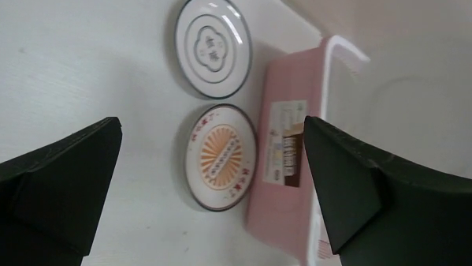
In terms of the image's left and right, which way does the pink dish rack at pixel (287, 203) go to reach the white ringed plate at pixel (212, 43)? Return JSON.
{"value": "left"}
Should the pink dish rack at pixel (287, 203) go down or up in the frame in order to reach the white ringed plate at pixel (212, 43)? Return JSON.
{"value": "up"}
